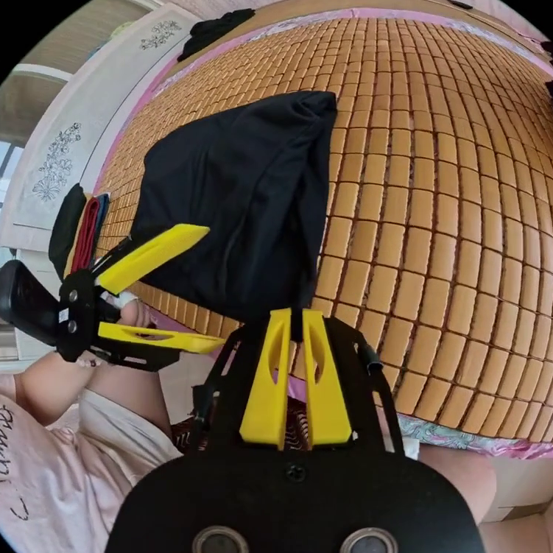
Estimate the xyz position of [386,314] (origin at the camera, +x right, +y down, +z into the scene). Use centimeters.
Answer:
(8.9, 2.9, 15.0)

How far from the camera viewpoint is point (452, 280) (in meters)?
0.127

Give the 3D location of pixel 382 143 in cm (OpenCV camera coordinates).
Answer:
(10.2, -14.0, 17.3)

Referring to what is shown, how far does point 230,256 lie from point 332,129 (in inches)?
7.25

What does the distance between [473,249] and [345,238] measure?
0.369 feet

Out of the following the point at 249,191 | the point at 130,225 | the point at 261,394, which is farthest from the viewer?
the point at 130,225

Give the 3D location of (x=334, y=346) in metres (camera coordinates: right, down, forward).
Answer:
(0.026, 0.031, 0.085)

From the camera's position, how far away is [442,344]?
0.401 ft

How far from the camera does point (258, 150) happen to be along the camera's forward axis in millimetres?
224

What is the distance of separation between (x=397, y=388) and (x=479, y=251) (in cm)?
13.5

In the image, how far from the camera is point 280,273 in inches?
7.78

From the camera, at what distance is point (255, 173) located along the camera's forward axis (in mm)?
220

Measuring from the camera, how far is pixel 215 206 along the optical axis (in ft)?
0.818

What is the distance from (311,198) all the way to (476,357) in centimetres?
20.3

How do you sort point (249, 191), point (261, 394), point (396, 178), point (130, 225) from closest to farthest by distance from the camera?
point (261, 394) < point (396, 178) < point (249, 191) < point (130, 225)

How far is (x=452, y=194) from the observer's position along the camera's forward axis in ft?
0.441

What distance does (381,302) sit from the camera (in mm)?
153

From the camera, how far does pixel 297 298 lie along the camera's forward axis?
0.184m

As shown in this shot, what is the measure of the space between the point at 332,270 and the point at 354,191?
3.10 inches

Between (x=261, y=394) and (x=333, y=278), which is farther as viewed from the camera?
(x=333, y=278)

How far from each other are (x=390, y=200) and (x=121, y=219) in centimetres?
58.4

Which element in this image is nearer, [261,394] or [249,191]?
[261,394]
